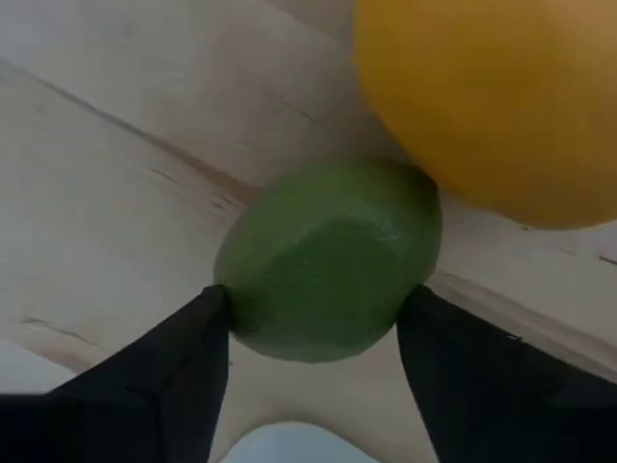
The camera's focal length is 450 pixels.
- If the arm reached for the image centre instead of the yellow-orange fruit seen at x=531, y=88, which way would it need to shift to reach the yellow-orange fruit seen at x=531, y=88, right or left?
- right
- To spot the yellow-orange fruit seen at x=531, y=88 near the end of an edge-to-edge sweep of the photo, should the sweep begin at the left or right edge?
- left
